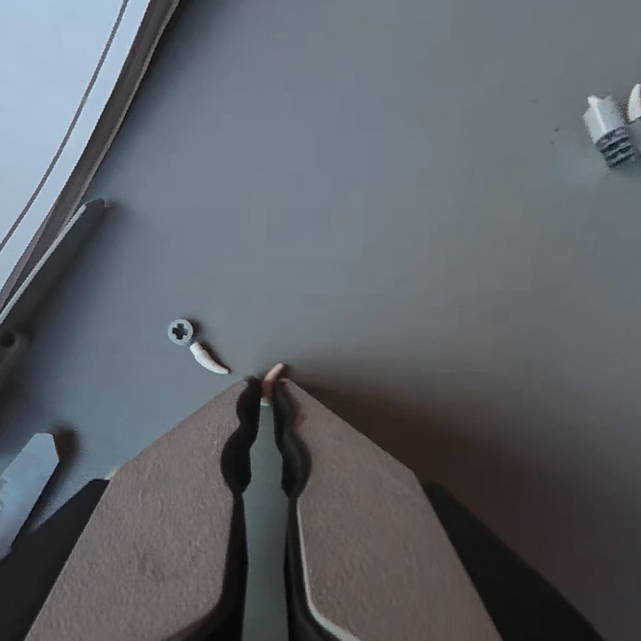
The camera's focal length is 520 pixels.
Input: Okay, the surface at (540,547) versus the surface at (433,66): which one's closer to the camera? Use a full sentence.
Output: Between the surface at (540,547) and the surface at (433,66), the one that comes first in depth is the surface at (540,547).
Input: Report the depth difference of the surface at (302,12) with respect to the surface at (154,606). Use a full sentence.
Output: Seen from the camera, the surface at (302,12) lies further off than the surface at (154,606) by about 11.9 centimeters.
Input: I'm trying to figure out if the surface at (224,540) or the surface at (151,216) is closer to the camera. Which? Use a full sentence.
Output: Weighing the surface at (224,540) against the surface at (151,216) for camera distance, the nearer is the surface at (224,540).
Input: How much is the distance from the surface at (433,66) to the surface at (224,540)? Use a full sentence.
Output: A straight line from the surface at (433,66) to the surface at (224,540) would be 15.5 centimeters long.
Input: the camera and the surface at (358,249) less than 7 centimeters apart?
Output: no
